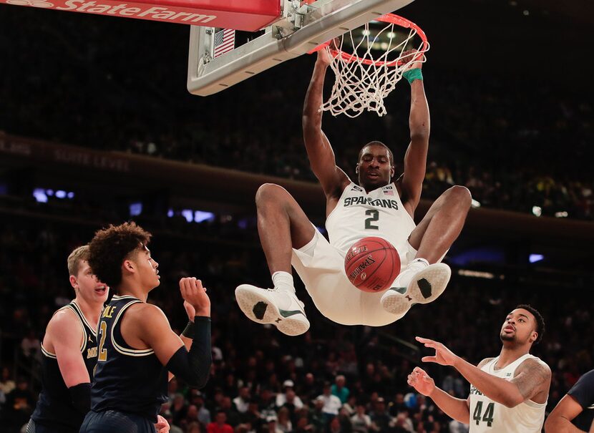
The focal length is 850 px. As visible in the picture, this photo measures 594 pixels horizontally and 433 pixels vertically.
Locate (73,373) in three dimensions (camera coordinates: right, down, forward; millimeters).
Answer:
(-1184, 829, 4504)

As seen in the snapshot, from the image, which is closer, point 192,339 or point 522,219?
point 192,339

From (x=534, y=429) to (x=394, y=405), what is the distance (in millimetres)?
8117

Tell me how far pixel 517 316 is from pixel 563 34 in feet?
55.0

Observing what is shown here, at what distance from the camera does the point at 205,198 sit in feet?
67.8

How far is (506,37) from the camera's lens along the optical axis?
21.9 metres

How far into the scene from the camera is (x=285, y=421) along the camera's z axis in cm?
1184

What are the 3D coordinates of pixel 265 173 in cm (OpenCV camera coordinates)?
(-70, -94, 1869)

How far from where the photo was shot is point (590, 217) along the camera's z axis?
2088cm

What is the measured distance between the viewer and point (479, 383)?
5.31 metres

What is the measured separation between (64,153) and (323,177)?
12.3 m

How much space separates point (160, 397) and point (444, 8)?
59.2 feet

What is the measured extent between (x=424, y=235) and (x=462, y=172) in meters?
16.1

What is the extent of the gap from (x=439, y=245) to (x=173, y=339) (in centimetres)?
200

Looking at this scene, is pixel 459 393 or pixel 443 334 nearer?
pixel 459 393

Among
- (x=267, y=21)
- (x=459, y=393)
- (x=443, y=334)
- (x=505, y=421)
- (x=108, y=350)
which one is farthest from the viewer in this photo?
(x=443, y=334)

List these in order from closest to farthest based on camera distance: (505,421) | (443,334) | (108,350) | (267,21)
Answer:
(108,350) < (267,21) < (505,421) < (443,334)

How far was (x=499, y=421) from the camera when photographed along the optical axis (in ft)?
18.8

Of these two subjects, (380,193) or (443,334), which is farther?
(443,334)

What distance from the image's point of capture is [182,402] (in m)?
11.4

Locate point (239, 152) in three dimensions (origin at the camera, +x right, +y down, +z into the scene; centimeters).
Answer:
(-128, -141, 1891)

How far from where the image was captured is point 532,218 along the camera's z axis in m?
20.6

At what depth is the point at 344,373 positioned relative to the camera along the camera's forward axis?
48.6 feet
